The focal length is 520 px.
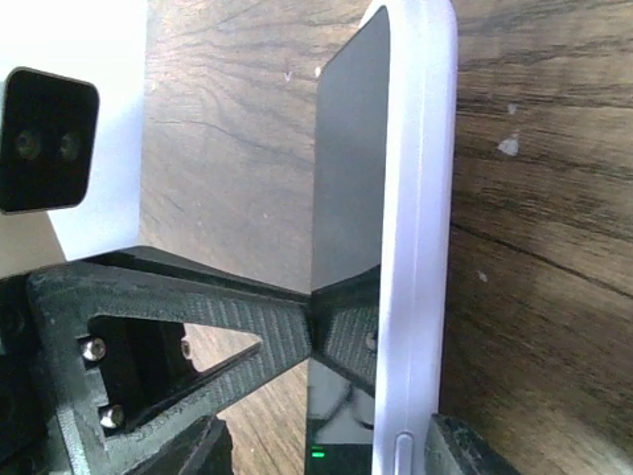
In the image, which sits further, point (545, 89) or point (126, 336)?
point (126, 336)

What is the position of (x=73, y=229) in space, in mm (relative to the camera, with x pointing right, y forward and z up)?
(-278, 589, 9)

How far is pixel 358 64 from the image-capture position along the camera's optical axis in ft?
0.352

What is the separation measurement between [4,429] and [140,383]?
3.9 centimetres

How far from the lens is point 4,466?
13.8 centimetres

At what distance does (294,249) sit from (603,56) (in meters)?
0.138

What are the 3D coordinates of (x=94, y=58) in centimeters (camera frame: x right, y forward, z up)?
(-23.6, 55.5, 18.9)

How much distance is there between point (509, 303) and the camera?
0.114 m

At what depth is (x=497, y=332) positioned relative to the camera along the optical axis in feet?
0.382

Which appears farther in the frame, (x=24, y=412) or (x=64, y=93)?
(x=64, y=93)

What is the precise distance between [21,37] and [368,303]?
0.564 meters

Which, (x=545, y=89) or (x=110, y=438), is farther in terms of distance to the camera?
(x=110, y=438)

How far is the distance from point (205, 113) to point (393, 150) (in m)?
0.262

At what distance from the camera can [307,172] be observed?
0.203 metres

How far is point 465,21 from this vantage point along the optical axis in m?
0.127

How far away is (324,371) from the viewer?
131mm

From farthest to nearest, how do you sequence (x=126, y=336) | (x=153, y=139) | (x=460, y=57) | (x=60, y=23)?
(x=60, y=23) > (x=153, y=139) > (x=126, y=336) > (x=460, y=57)

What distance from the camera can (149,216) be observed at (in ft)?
1.631

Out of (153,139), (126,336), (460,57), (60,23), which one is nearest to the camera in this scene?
(460,57)

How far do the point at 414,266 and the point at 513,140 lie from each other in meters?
0.045

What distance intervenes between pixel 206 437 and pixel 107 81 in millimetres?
564

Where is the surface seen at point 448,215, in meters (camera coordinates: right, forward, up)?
(0.023, 0.089, 0.004)

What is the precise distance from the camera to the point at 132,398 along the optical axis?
158 millimetres
